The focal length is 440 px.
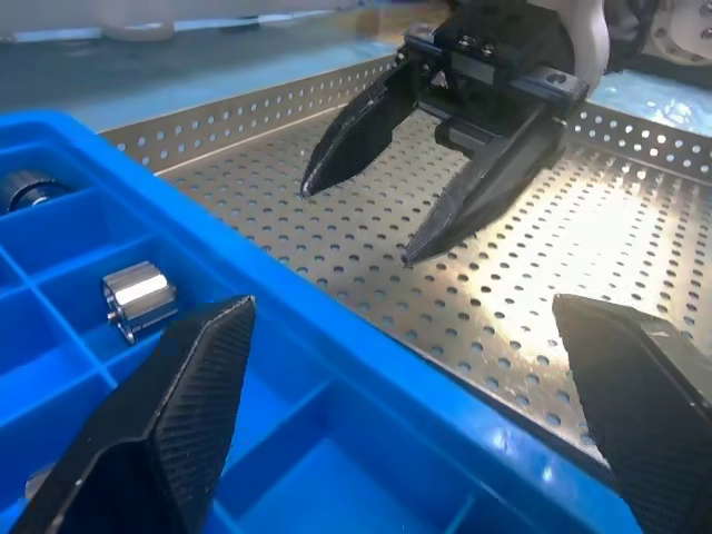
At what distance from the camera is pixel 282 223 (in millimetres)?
288

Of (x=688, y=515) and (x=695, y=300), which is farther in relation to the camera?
(x=695, y=300)

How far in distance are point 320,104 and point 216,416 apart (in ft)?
1.351

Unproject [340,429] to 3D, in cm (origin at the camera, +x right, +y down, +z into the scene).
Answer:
(-0.5, 5.8, 15.6)

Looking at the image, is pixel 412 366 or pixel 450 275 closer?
pixel 412 366

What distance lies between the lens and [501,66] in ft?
0.531

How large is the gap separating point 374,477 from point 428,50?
0.171m

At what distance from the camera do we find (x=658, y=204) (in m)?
0.349

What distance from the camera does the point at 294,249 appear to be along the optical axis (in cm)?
26.5

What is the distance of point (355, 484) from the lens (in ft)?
0.500

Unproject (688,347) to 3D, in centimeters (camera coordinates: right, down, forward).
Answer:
(5.6, 1.3, 7.1)

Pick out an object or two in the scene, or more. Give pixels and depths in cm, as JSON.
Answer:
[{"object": "steel tray", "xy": [524, 302], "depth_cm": 24.5}]

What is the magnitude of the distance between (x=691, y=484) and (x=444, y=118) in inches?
6.70

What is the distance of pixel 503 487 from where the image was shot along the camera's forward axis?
116mm

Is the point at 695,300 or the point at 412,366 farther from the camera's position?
the point at 695,300

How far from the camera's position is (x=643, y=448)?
7.1cm

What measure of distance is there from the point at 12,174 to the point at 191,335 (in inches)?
8.99

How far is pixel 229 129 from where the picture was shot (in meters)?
0.365
